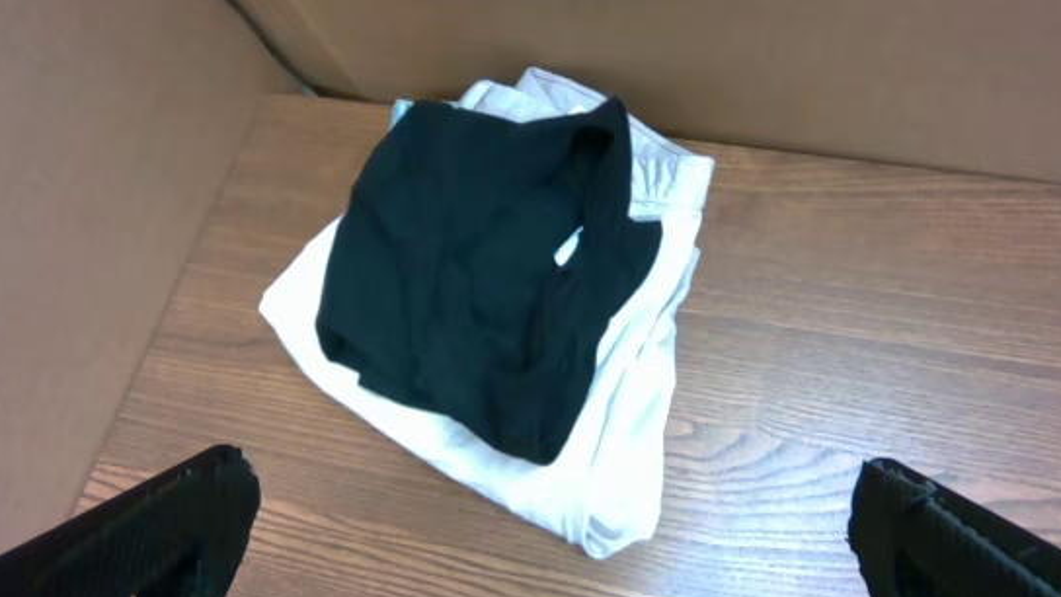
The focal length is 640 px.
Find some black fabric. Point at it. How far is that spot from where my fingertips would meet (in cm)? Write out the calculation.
Where the fingertips would meet: pixel (547, 481), depth ~ 9.5 cm
Black fabric: pixel (463, 322), depth ~ 41.3 cm
Ahead = object depth - fingertip depth = 41.3 - 9.5 = 31.8 cm
Right of the fingertips ~ -5.8 cm
Down from the fingertips ~ 0.9 cm
Total distance = sqrt(ahead**2 + right**2 + down**2) = sqrt(31.8**2 + (-5.8)**2 + 0.9**2) = 32.3 cm
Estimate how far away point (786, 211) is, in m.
0.549
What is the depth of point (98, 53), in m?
0.467
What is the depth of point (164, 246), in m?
0.563
